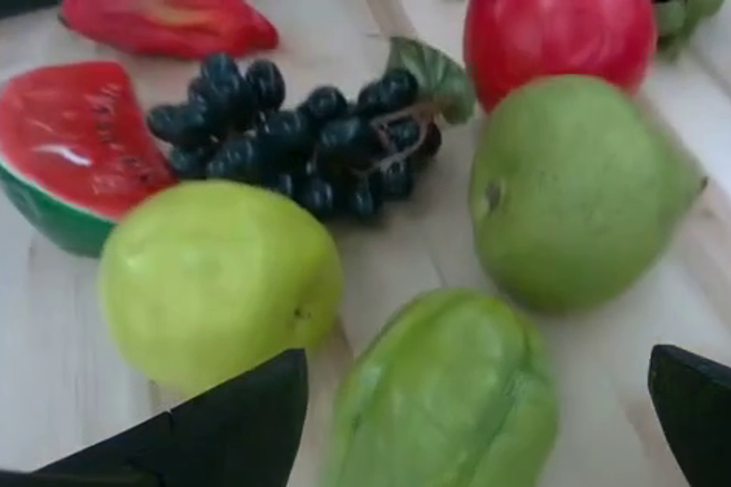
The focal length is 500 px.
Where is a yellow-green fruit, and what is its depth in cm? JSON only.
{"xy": [220, 272], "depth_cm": 14.7}
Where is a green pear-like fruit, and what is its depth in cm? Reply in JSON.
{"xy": [588, 184], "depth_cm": 15.0}
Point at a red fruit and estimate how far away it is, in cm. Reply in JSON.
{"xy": [532, 39], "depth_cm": 19.4}
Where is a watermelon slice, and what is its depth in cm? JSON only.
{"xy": [79, 163], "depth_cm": 21.8}
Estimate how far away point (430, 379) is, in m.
0.130
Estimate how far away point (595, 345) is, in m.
0.189
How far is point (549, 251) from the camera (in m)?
0.156
